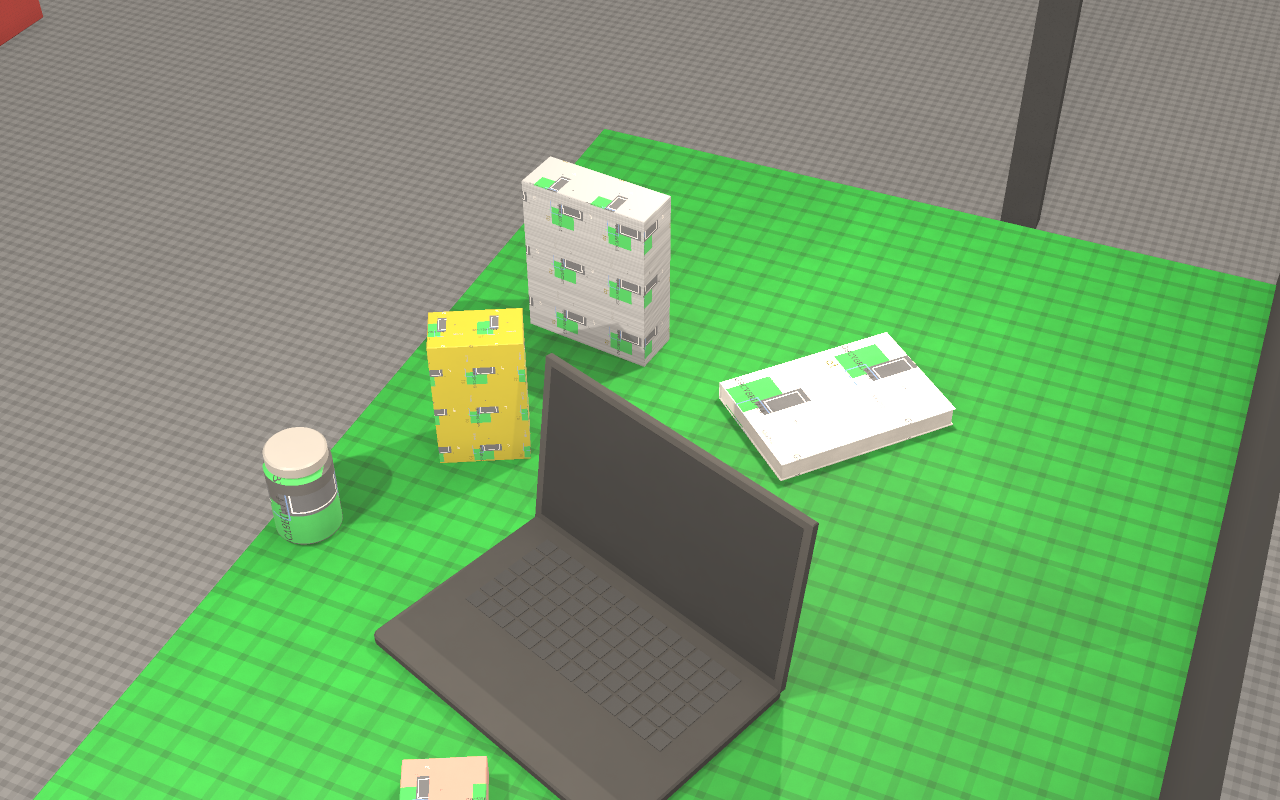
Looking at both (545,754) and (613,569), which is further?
(613,569)

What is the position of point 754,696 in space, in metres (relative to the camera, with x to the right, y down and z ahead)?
(0.106, 0.275, 1.474)

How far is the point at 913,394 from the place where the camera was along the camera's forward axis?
1774mm

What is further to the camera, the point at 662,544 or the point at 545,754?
the point at 662,544

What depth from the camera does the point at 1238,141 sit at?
12.233 ft

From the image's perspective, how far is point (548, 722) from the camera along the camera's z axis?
4.768 feet

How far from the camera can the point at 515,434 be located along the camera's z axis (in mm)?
1707

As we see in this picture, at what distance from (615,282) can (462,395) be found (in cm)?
23.9

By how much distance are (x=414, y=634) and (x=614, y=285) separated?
480 millimetres

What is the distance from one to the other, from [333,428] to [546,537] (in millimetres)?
1450

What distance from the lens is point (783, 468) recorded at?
5.566 ft

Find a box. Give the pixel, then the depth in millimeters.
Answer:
[479, 384], 1657 millimeters

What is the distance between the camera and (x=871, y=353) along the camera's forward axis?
5.997 ft

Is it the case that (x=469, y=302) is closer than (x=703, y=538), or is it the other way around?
(x=703, y=538)

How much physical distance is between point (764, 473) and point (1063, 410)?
0.36m

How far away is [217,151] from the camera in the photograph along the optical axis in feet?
12.19

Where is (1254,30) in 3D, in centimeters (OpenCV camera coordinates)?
(159.7, -96.0, 412.8)

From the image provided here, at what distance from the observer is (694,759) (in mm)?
1422
